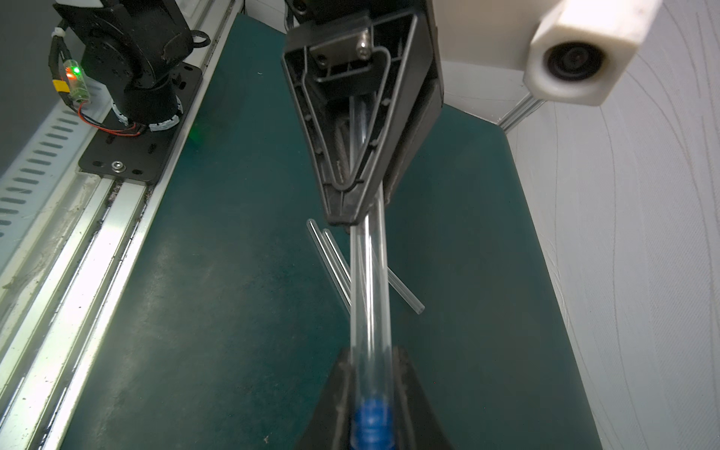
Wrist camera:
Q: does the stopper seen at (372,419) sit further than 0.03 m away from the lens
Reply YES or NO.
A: YES.
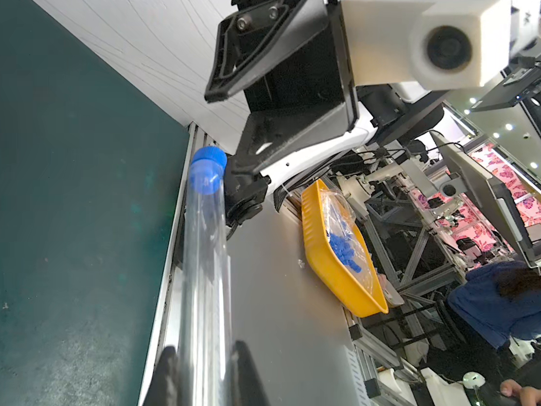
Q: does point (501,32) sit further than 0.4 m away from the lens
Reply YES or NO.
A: NO.
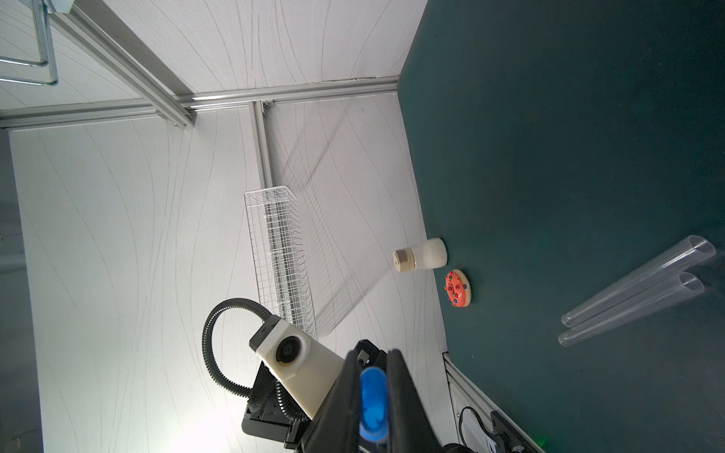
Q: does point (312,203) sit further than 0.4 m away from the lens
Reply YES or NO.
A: YES.
